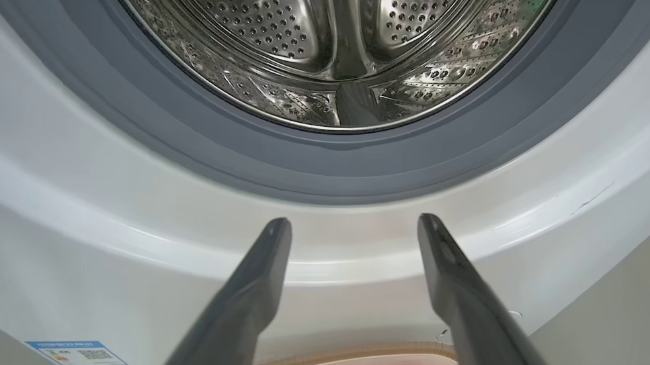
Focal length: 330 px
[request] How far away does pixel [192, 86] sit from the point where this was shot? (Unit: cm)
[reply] 24 centimeters.
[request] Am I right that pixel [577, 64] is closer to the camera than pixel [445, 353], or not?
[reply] Yes.
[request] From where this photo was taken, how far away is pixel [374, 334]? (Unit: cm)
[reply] 36 centimeters.
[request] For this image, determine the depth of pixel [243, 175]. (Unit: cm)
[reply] 22 centimeters.
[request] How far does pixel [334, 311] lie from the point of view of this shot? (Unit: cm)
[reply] 32 centimeters.
